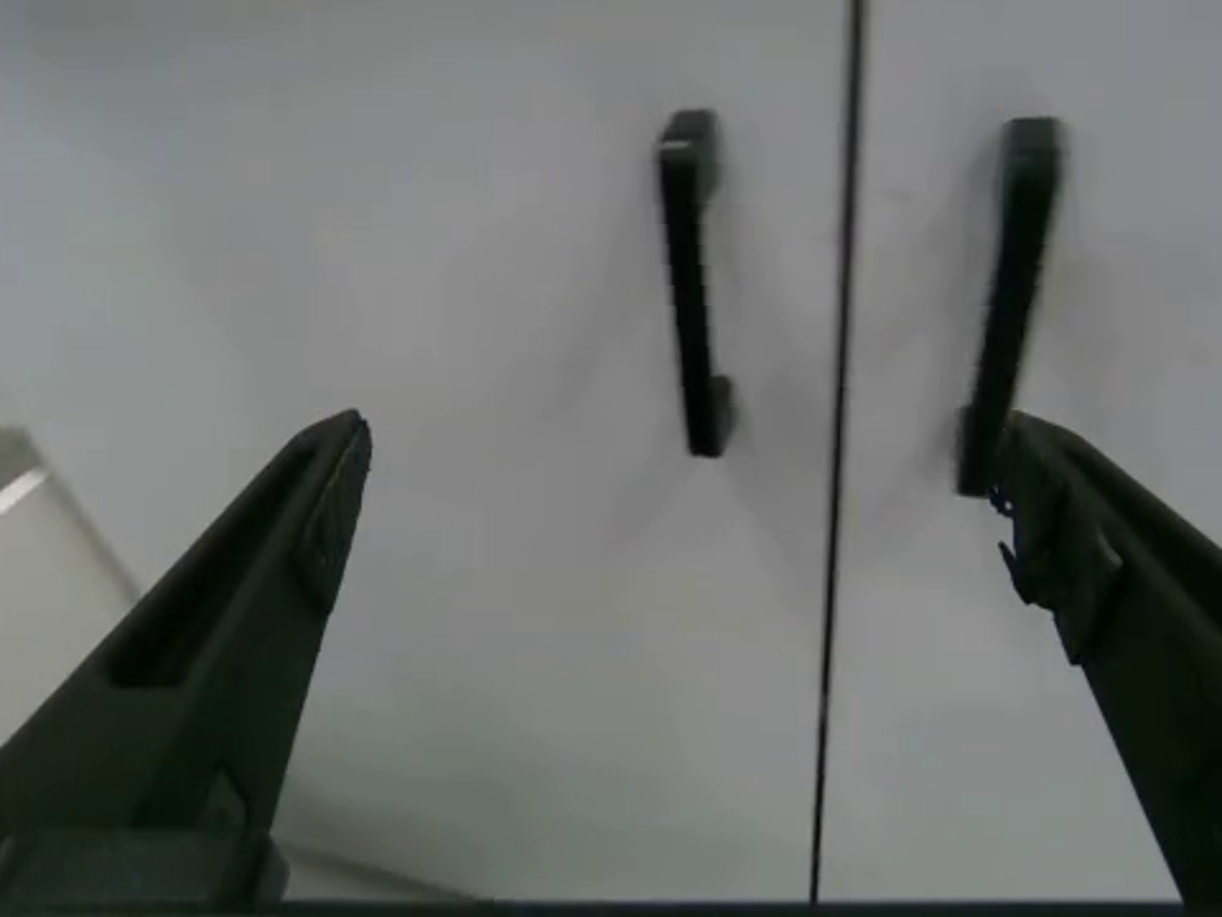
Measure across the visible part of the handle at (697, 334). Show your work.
True size ≈ 10.2 cm
Opposite edges: (684, 113), (705, 456)
Apparent size = sqrt((705 - 684)^2 + (456 - 113)^2) = 344 px
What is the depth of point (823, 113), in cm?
21.0
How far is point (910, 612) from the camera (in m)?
0.319
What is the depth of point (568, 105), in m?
0.225
